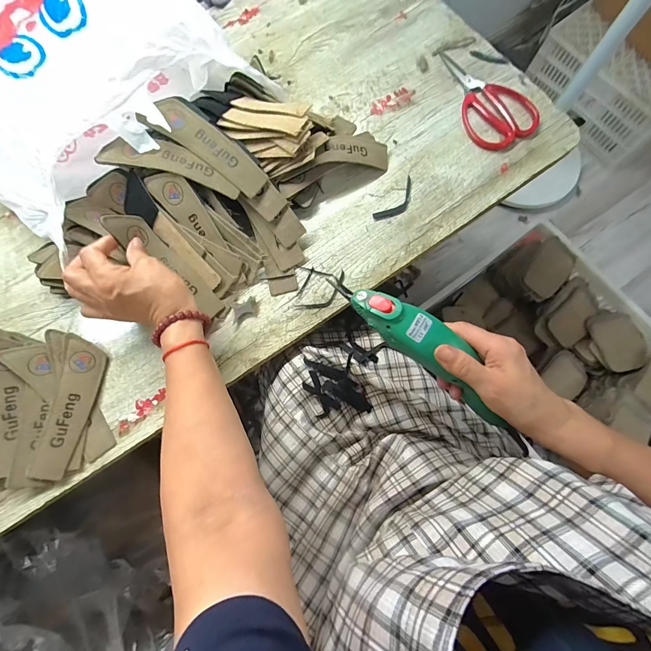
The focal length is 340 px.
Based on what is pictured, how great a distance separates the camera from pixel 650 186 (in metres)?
1.10

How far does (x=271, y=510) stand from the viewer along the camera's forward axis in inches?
10.76

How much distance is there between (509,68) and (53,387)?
0.76 meters

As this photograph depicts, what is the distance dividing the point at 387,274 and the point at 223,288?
8.10 inches

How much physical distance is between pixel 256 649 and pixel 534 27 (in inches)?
73.02

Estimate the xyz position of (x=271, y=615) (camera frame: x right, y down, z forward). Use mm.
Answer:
(-31, 166, 192)

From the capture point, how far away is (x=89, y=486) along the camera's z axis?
637 millimetres

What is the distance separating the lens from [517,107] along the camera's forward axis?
485 millimetres

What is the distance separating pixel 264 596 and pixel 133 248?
34.8 centimetres

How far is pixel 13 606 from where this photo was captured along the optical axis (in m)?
0.56

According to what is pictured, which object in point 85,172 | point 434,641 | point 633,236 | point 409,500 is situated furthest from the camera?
point 633,236

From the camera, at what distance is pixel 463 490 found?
28.0 centimetres

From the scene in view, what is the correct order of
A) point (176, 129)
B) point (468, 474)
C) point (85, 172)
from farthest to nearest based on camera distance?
1. point (85, 172)
2. point (176, 129)
3. point (468, 474)

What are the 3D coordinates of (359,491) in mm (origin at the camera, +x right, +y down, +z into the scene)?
(38, 188, 379)

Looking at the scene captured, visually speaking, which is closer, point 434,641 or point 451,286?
point 434,641

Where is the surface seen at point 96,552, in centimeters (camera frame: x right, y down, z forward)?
(-42.3, 42.0, 62.1)

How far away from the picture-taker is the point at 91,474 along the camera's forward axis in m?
0.37

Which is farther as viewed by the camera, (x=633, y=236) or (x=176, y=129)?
(x=633, y=236)

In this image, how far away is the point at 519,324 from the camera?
0.80 m

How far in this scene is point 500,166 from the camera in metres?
0.46

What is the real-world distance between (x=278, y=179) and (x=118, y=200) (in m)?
0.20

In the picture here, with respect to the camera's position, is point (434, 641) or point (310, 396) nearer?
point (434, 641)

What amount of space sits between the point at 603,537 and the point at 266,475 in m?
0.29
